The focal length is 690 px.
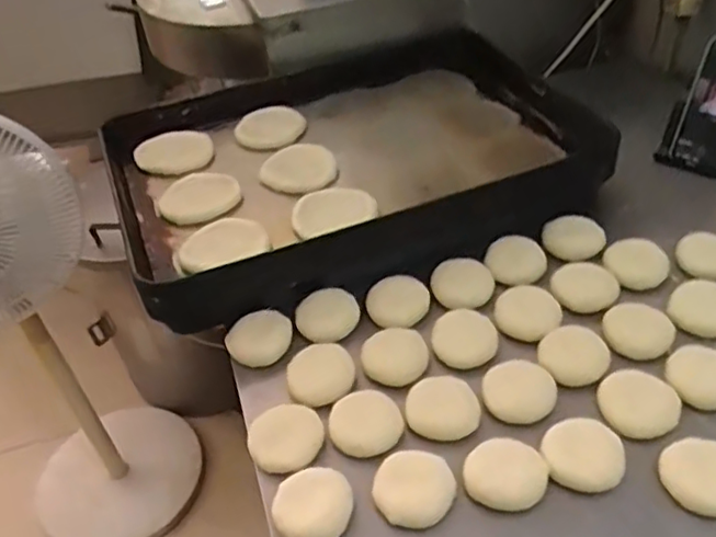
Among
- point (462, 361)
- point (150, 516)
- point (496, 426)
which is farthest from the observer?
point (150, 516)

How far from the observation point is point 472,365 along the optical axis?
70.2cm

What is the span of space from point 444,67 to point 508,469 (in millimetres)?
712

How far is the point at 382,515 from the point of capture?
1.901 feet

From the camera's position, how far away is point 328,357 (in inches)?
27.76

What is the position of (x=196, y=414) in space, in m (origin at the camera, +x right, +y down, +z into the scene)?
(-0.396, 0.360, 1.694)

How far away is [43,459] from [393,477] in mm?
1257

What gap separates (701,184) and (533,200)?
0.878 feet

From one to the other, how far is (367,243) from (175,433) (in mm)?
1042

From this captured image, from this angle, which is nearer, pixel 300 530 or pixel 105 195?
pixel 300 530

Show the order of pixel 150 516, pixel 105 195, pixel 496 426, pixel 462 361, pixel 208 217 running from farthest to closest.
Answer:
pixel 150 516 > pixel 105 195 > pixel 208 217 > pixel 462 361 > pixel 496 426

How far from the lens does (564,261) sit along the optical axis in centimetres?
79.4

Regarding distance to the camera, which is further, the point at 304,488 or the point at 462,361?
the point at 462,361

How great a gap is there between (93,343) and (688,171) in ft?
4.02

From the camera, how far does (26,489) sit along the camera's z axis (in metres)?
1.54

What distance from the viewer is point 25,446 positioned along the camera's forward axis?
1.65m

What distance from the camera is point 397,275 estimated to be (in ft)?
2.55

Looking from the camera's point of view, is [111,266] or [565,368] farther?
[111,266]

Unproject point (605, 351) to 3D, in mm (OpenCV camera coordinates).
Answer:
(246, 82, 683)

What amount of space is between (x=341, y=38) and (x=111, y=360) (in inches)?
36.61

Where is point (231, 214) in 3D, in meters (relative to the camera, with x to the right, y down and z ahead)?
(-0.158, -0.068, 0.864)

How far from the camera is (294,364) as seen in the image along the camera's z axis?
2.331 ft

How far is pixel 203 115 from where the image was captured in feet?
3.39
